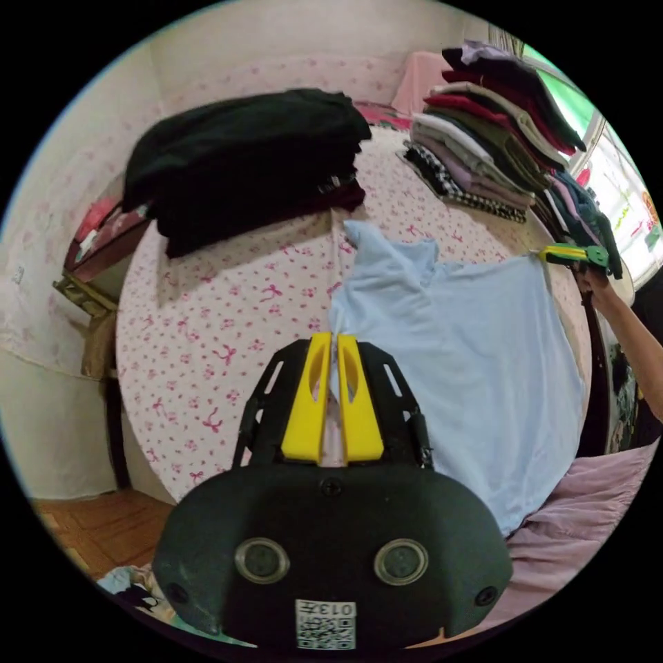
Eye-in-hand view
Compare the spot at (427, 193) with the spot at (268, 311): which one is closer to the camera?
spot at (268, 311)
Need to know if the spot at (265, 474) is further from the camera than the spot at (233, 357).
no
The spot at (445, 251) is how far from the camera (millimetres)? Leave out the unit.
268
How far does the camera sit from the spot at (443, 491) (millimetres)? Leave out the unit.
41
What is the distance between the camera and the spot at (193, 402) (millimetres)? Leave out the unit.
193
